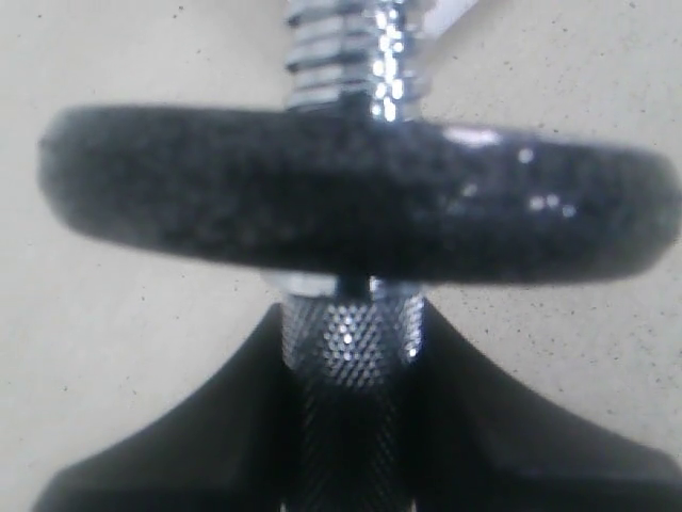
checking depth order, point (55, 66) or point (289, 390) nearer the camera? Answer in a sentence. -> It looks like point (289, 390) is nearer.
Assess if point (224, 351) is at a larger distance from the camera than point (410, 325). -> Yes
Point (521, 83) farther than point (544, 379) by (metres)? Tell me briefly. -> Looks like 0.03 m.
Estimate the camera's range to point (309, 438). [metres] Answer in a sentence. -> The depth is 0.09 m.
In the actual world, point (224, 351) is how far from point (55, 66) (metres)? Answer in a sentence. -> I get 0.22 m.
